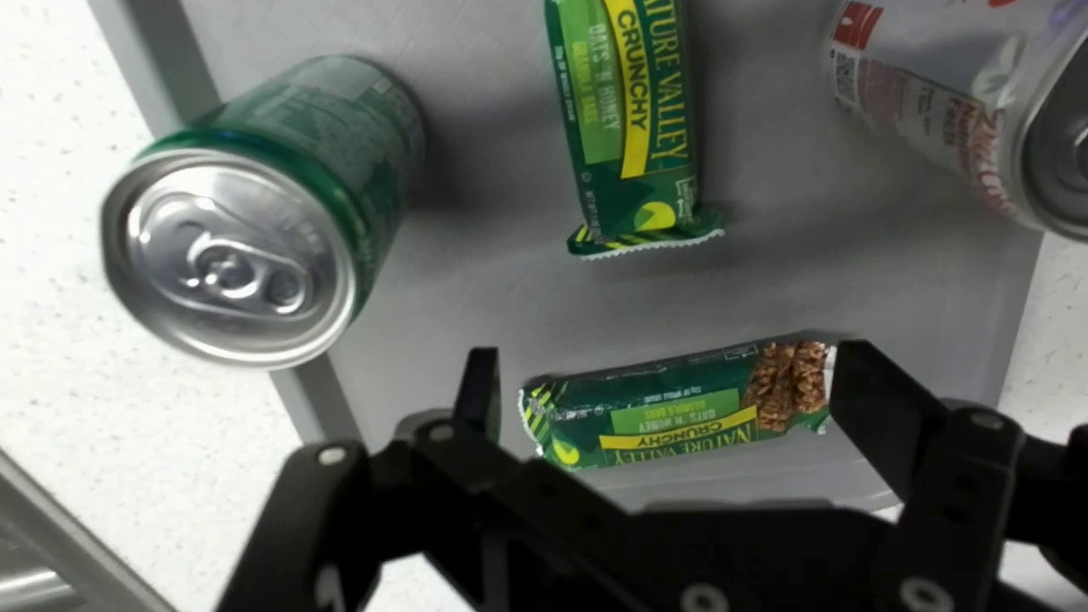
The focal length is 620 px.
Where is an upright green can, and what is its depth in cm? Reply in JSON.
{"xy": [264, 205], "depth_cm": 12.9}
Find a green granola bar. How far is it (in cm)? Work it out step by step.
Location: (647, 416)
Endpoints: (677, 357), (692, 452)
Apparent size = √((692 - 677)² + (452 - 357)²) = 96 px
True size ≈ 4.3 cm
Distance = focal length · true size / apparent size = 620 · 4.3 / 96 = 27.8 cm
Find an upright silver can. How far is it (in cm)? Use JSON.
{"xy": [960, 102], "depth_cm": 13.2}
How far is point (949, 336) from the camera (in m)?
0.265
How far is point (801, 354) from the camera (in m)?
0.257
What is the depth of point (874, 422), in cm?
13.9
